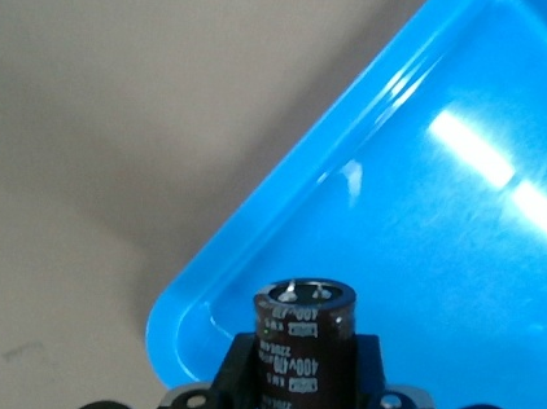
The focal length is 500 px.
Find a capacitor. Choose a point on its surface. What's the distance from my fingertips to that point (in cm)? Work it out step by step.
Where the fingertips would meet: at (305, 381), depth ≈ 16.4 cm
Capacitor: at (305, 366), depth ≈ 13.2 cm
Ahead = object depth − fingertip depth = 13.2 − 16.4 = -3.2 cm
Right of the fingertips ≈ 0.2 cm
Down from the fingertips ≈ -1.6 cm
Straight-line distance = √(ahead² + right² + down²) = √((-3.2)² + 0.2² + (-1.6)²) = 3.6 cm
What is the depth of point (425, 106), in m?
0.233
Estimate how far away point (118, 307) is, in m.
0.243
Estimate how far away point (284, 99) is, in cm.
22.9
